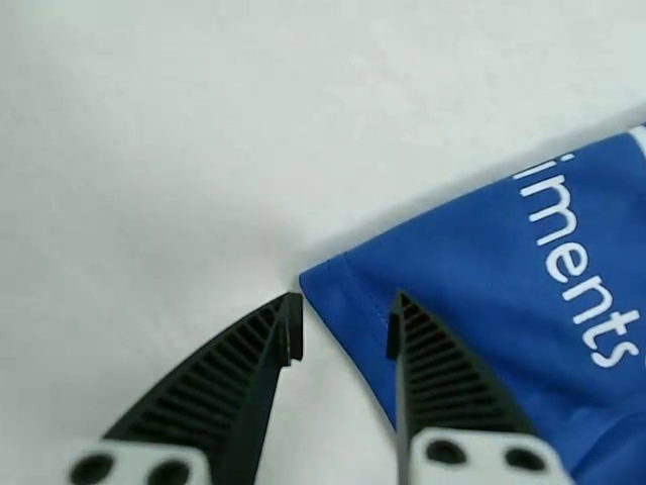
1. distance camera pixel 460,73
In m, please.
Approx. 0.14 m.
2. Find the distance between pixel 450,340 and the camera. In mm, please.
Approx. 109 mm.
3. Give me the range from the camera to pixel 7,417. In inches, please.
Approx. 8 in.
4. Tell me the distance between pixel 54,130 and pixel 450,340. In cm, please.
Approx. 14 cm.
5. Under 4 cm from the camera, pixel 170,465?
No.
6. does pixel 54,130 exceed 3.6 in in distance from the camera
Yes.
